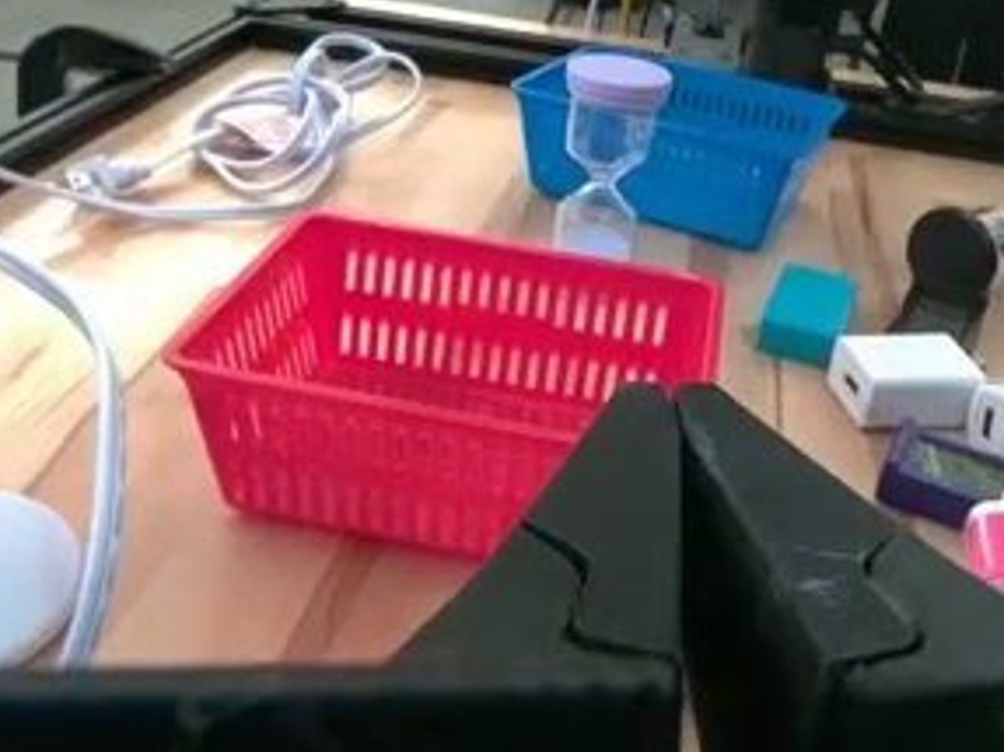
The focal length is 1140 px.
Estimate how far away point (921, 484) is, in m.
0.376
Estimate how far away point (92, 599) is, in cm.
25.5
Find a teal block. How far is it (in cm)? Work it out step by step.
Position in the image: (813, 302)
Edges: (764, 304), (849, 325)
Size in the image = √((849 − 764)² + (325 − 304)²) = 88 px
Actual size ≈ 3.6 cm
Distance from the camera = focal length × actual size / size in the image = 1140 × 3.6 / 88 = 46.6 cm
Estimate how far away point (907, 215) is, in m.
0.629
